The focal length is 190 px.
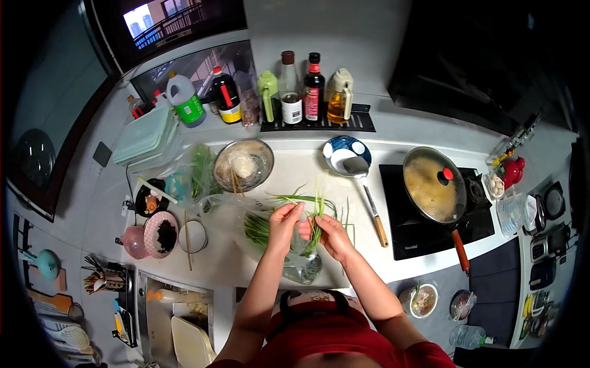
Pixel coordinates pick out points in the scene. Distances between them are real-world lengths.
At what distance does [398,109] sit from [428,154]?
0.854 ft

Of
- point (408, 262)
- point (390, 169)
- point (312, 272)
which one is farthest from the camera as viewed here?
point (390, 169)

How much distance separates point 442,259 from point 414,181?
371 mm

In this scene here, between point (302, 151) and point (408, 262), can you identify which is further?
point (302, 151)

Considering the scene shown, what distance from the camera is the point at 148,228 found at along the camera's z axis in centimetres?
62.4

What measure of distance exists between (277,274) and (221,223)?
1.204 ft

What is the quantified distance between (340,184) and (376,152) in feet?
0.909

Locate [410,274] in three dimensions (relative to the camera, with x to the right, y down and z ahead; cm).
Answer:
(43.8, 33.7, 55.9)

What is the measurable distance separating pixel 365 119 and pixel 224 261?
747 millimetres

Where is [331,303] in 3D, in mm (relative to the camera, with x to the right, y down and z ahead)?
(99, 324, 437)

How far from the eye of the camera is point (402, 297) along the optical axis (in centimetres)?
107.1

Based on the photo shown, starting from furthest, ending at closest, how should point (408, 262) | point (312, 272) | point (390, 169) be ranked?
point (390, 169) → point (408, 262) → point (312, 272)

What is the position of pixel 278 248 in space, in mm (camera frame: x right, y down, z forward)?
(-33, 128, 372)

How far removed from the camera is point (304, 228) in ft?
1.396

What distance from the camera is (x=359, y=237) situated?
67.0cm

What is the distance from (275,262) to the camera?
36.8 centimetres

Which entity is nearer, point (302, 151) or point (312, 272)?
point (312, 272)

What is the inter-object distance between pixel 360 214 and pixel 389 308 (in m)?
0.429

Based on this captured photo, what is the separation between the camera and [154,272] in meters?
0.588

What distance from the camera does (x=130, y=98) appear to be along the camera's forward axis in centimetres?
59.2

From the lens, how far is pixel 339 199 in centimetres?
75.1

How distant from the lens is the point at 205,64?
5704 millimetres
